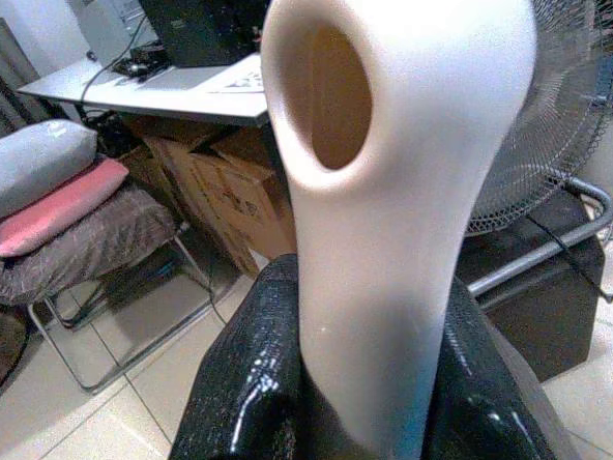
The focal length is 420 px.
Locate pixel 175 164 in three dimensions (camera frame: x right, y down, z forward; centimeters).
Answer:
(-37.6, -18.8, 121.3)

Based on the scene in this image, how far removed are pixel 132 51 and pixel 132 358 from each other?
0.876m

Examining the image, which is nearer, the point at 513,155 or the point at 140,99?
the point at 513,155

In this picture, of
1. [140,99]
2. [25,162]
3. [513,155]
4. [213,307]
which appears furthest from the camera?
[213,307]

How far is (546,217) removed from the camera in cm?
75.3

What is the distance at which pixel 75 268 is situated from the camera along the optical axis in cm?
107.8

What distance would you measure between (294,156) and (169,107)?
2.401 ft

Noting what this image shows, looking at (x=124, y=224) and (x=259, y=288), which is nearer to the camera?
(x=259, y=288)

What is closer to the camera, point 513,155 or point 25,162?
point 513,155

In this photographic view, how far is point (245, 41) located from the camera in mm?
825

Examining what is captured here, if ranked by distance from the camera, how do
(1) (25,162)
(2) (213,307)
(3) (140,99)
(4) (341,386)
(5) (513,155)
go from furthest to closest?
(2) (213,307) > (1) (25,162) > (3) (140,99) > (5) (513,155) > (4) (341,386)

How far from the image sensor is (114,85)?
1070 mm

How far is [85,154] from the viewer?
1108 mm

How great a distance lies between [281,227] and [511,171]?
1.460 feet

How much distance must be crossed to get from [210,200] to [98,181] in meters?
0.312

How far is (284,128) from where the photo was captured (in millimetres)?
65

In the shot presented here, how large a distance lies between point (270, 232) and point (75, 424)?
31.30 inches

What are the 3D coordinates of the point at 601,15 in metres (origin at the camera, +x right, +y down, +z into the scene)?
(0.431, -0.314, 0.604)

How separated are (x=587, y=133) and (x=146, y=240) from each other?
1034 millimetres

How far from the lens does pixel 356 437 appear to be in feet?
0.204

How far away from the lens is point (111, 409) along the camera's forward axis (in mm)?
1161

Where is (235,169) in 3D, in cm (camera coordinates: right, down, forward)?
(-14.9, -12.6, 88.4)

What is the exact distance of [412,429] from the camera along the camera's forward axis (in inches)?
2.51
